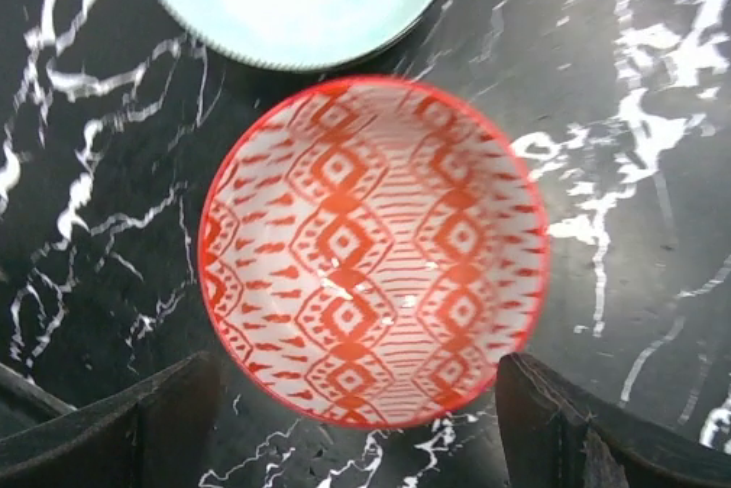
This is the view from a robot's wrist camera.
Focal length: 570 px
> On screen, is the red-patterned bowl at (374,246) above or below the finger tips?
above
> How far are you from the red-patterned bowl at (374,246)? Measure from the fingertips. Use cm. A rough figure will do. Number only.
9
